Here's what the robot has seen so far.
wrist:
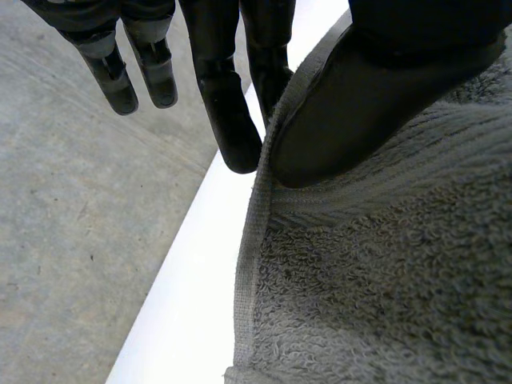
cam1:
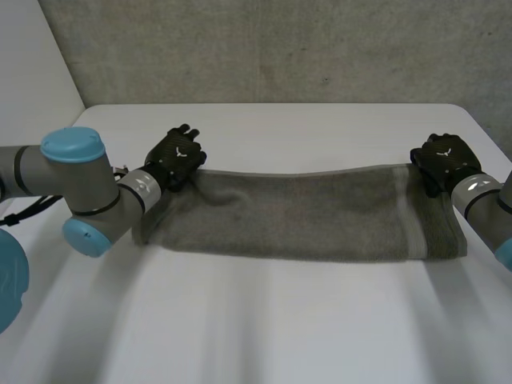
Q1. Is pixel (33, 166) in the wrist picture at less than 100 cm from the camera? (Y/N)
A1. Y.

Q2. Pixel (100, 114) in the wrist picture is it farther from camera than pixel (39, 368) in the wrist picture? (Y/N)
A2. Y.

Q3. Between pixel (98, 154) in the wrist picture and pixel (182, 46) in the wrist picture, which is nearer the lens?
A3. Pixel (98, 154) in the wrist picture.

